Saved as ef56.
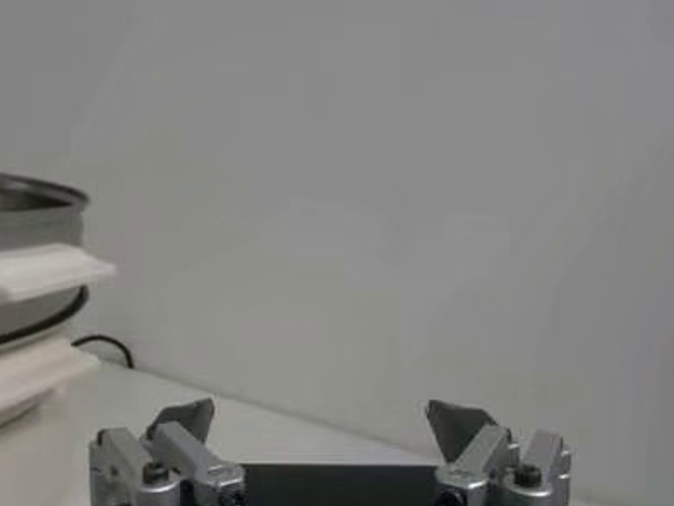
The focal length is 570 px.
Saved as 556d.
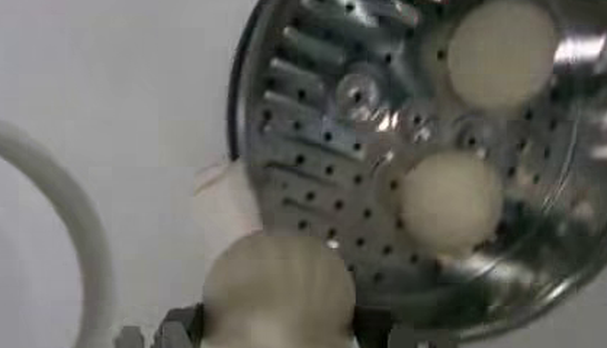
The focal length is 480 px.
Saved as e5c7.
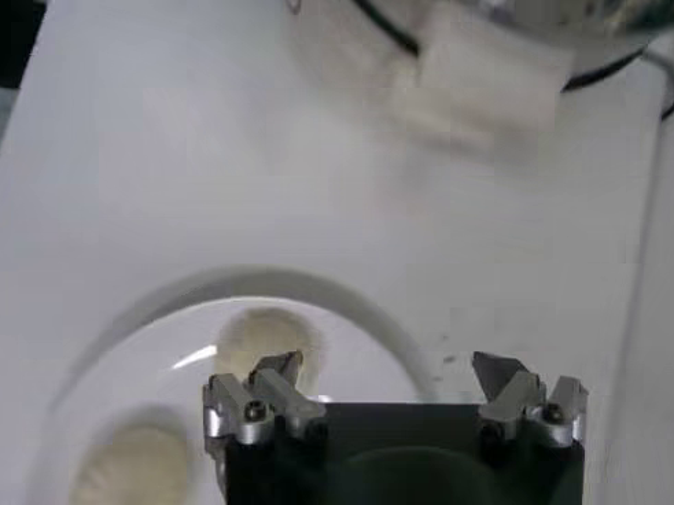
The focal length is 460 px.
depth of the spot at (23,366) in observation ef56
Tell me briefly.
Looks like 30.1 cm.
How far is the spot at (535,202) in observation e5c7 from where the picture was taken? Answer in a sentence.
It's roughly 44.6 cm from the lens.
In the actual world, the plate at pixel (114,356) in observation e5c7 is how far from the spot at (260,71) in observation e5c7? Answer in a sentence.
That's roughly 26.5 cm.
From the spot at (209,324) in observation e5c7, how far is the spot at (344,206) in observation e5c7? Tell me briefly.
Around 15.3 cm.
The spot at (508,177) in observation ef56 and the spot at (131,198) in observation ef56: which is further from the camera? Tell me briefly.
the spot at (131,198) in observation ef56
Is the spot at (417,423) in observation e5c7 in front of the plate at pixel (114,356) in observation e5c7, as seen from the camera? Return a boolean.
true
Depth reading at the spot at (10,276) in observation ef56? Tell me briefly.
About 26.7 cm from the camera.
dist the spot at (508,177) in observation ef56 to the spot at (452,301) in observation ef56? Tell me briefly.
11.9 cm
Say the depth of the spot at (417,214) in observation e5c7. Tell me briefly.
Somewhere near 42.5 cm.
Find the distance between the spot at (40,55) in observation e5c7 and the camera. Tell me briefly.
38.4 cm from the camera.
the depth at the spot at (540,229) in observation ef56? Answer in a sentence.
The depth is 49.8 cm.
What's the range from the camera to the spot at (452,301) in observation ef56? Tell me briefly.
Around 52.8 cm.
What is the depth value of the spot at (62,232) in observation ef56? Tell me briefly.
About 34.0 cm.
